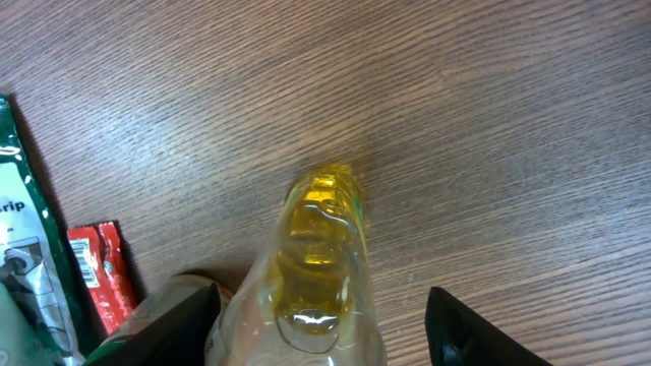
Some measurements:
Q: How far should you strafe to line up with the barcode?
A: Around 0.156m to the left.
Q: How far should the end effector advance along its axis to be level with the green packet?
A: 0.095m or so.
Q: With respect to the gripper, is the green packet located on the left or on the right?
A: Left, as far as I can tell.
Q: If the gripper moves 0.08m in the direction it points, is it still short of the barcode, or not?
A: yep
